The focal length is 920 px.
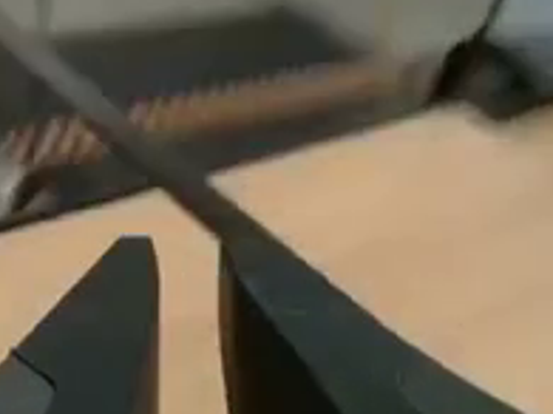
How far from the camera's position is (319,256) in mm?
431

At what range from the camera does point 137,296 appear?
0.277 feet

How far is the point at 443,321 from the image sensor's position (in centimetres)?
42.0

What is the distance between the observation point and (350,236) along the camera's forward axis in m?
0.45

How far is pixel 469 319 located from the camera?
428mm

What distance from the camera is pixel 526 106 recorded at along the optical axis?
74.8cm

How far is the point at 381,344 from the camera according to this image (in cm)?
7.8

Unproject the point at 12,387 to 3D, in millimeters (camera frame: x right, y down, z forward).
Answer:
(-19, 13, 67)

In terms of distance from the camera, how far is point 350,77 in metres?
2.76

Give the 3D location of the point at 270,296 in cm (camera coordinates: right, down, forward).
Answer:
(-0.1, 0.8, 8.7)

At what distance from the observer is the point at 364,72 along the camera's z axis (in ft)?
9.31

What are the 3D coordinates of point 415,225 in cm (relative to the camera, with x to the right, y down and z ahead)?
(6.6, 0.8, 47.8)
